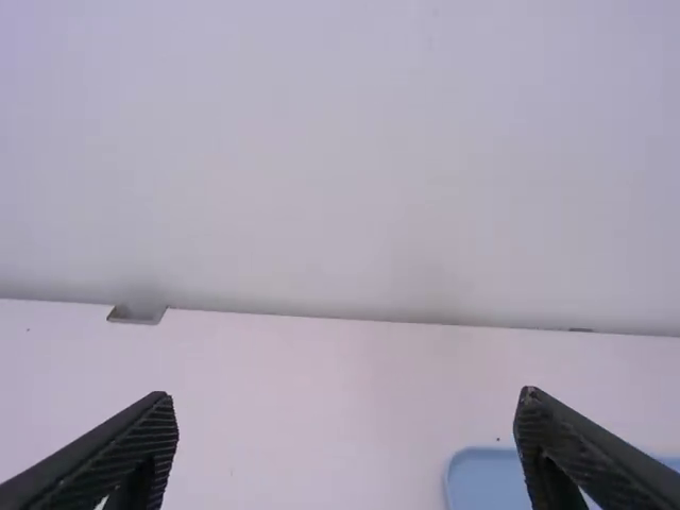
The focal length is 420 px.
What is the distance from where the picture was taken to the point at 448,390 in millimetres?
450

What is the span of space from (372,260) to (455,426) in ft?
0.679

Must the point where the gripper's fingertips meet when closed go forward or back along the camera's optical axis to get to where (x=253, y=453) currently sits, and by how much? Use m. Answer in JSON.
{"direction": "forward", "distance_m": 0.280}

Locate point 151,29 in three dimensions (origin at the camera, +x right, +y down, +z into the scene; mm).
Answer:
(-177, -215, 385)

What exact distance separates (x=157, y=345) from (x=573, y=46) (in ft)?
1.740

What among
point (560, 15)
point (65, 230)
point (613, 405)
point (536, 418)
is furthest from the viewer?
point (65, 230)

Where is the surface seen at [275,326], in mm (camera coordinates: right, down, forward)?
(-81, 83, 518)

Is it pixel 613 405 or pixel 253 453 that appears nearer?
pixel 253 453

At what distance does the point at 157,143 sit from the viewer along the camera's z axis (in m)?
0.442

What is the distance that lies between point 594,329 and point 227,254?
49.8cm

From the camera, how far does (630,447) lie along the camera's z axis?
2.57 inches

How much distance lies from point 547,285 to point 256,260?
368 mm

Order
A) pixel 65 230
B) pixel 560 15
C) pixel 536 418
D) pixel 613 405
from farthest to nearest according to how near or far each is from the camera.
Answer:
pixel 65 230 → pixel 613 405 → pixel 560 15 → pixel 536 418

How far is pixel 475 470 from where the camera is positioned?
370 millimetres

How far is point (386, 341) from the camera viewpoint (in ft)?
1.667

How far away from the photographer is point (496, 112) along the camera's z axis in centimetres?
41.8

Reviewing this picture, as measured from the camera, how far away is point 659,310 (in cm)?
54.4

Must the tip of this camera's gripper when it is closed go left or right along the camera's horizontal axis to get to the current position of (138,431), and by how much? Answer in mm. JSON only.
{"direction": "left", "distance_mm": 39}

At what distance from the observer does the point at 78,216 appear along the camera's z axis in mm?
491

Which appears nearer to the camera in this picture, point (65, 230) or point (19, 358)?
point (19, 358)

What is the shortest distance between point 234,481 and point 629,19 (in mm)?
538

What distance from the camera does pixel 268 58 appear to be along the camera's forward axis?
0.396 m

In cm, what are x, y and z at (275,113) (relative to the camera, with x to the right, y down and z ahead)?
(-6.7, -14.9, 42.2)

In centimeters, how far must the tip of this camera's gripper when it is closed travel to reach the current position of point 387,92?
37.6

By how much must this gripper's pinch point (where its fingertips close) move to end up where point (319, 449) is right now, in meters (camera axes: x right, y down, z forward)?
(-0.021, 0.140, 0.286)

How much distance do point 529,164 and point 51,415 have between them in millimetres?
542
